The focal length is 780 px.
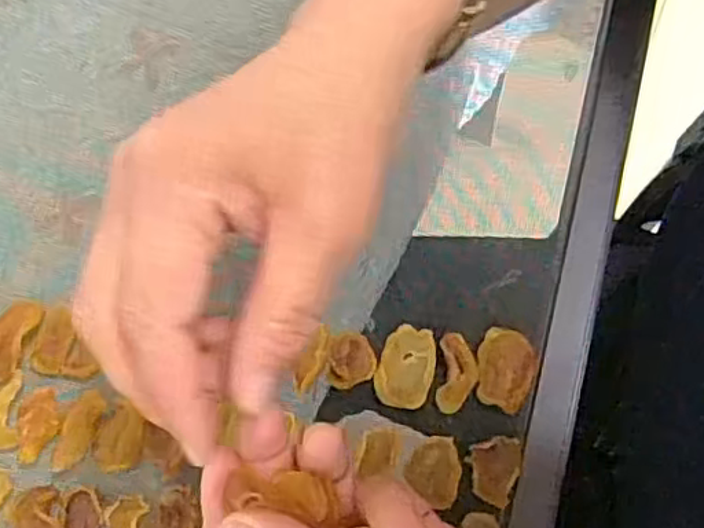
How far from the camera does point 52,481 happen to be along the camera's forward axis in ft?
1.060

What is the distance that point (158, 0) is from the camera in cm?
42.2

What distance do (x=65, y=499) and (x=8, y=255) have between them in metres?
0.117

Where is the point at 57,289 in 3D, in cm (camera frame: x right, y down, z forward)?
(-13.1, 1.4, 35.9)

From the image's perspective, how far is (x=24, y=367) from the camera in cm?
34.4

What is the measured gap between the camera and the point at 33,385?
0.339 meters

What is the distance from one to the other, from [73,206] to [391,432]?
18.2 centimetres

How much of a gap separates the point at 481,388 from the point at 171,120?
0.169 m

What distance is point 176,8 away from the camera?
0.420 meters

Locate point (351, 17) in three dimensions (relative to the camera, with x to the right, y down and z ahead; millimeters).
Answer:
(0, -73, 256)

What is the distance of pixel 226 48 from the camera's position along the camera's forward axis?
1.359 ft

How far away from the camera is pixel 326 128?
0.230m

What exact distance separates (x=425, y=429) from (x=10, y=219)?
21.4cm

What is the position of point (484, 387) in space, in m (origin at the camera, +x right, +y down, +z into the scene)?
(0.056, 0.053, 0.321)

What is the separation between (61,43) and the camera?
41.6cm

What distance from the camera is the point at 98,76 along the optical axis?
408mm

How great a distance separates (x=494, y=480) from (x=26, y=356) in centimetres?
20.9
